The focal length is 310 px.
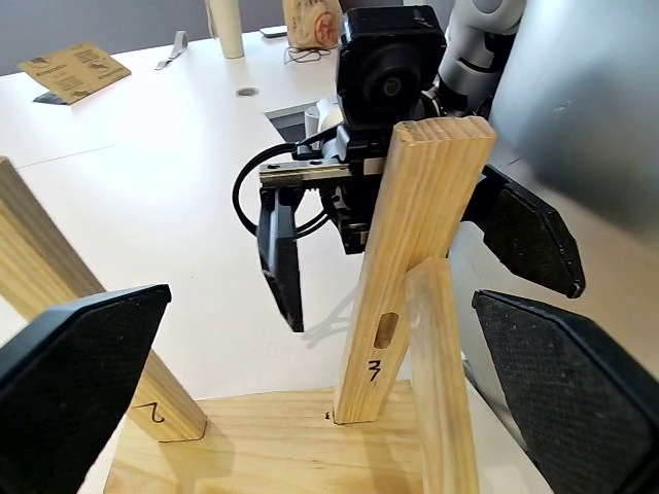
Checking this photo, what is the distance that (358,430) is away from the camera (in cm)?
24.5

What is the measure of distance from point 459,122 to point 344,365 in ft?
0.504

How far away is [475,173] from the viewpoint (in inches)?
4.61

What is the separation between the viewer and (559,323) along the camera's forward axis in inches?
2.55

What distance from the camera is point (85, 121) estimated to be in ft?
2.125

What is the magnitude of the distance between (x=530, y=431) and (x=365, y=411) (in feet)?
0.587

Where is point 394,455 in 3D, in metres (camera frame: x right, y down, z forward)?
(0.049, 0.138, 0.233)

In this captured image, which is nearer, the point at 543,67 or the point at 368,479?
the point at 543,67

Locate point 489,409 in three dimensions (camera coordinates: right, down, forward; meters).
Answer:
(0.137, 0.119, 0.267)

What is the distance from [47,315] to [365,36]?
0.423 feet

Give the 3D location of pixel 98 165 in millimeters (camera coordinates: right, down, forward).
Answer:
(-395, -179, 536)

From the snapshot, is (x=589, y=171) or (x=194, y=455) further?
(x=194, y=455)

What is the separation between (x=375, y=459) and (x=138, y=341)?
20.9 centimetres

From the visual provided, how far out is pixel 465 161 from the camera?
11.3 centimetres

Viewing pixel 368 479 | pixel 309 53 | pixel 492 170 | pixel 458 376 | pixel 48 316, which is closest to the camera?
pixel 48 316

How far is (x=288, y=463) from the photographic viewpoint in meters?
0.232

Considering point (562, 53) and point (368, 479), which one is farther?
point (368, 479)

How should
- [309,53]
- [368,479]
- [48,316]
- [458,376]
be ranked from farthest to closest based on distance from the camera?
[309,53]
[368,479]
[458,376]
[48,316]

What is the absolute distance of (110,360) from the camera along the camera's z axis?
0.237 feet

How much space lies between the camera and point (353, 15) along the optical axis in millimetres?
121

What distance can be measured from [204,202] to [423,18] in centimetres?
41.1

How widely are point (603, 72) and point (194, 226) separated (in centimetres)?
43.0

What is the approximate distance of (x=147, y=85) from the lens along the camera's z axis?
0.763m
